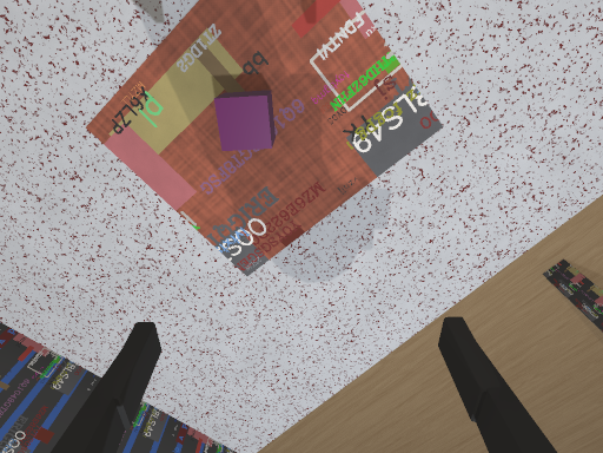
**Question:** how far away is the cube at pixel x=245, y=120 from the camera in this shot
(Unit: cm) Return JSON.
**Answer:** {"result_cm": 36.8}

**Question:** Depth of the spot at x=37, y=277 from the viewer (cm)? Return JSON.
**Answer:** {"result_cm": 51.5}

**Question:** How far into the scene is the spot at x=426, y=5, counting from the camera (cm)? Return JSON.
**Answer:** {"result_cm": 37.0}

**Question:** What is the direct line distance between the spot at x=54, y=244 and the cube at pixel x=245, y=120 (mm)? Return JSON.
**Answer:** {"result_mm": 324}

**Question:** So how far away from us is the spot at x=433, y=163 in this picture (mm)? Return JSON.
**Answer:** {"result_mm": 440}

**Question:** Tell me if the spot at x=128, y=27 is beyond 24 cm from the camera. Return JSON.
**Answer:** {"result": true}

